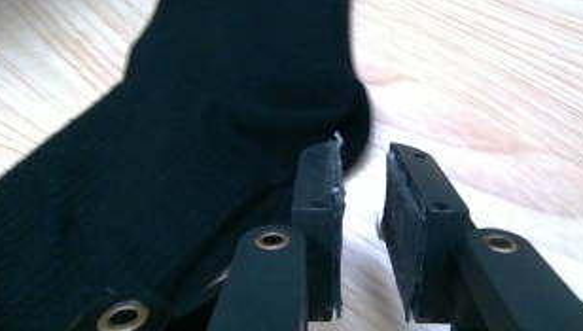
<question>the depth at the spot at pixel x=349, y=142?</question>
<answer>14.1 cm.</answer>
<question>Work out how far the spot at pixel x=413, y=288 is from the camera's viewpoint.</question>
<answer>7.8 cm.</answer>
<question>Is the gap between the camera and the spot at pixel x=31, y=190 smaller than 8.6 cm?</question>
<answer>No.</answer>
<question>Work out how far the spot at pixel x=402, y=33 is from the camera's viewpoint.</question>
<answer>17.3 cm.</answer>
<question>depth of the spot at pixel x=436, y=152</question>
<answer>13.9 cm.</answer>
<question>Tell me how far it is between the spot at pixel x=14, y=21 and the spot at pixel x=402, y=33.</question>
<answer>18.3 cm.</answer>
